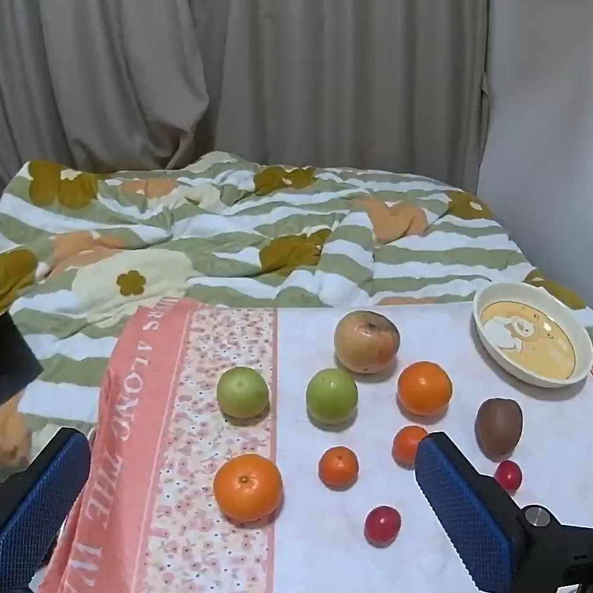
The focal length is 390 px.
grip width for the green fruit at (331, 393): 5.0 cm
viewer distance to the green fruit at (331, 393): 35.5 cm
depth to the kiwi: 32.3 cm
